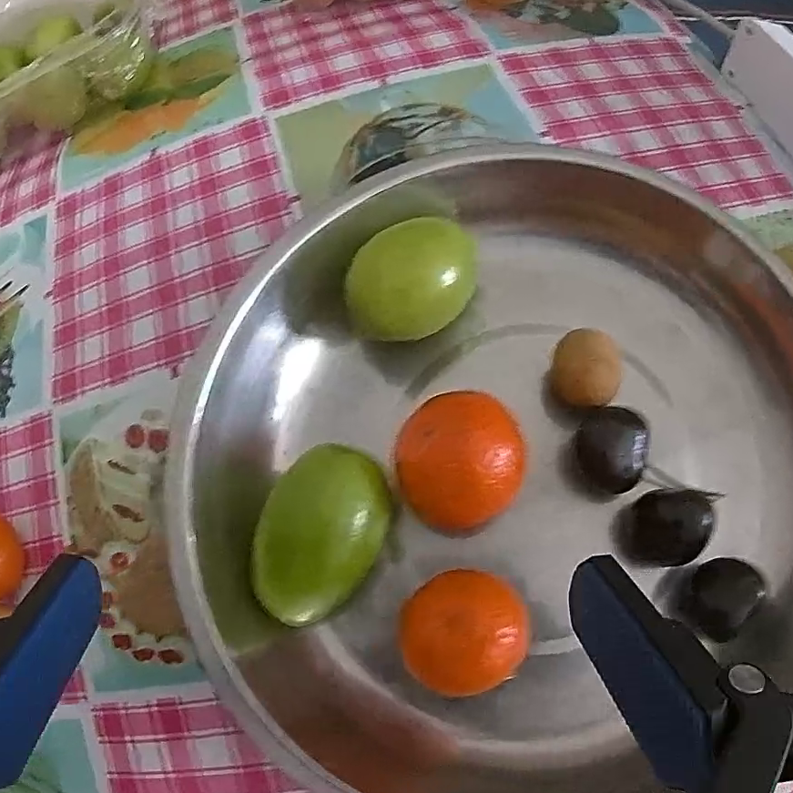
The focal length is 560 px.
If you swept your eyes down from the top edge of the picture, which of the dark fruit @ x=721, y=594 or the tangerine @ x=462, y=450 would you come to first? the tangerine
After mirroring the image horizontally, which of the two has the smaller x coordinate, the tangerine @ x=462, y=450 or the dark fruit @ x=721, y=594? the dark fruit
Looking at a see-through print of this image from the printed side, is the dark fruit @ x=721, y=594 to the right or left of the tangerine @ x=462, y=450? right
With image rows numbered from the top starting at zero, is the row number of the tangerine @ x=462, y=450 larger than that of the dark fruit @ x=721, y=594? no
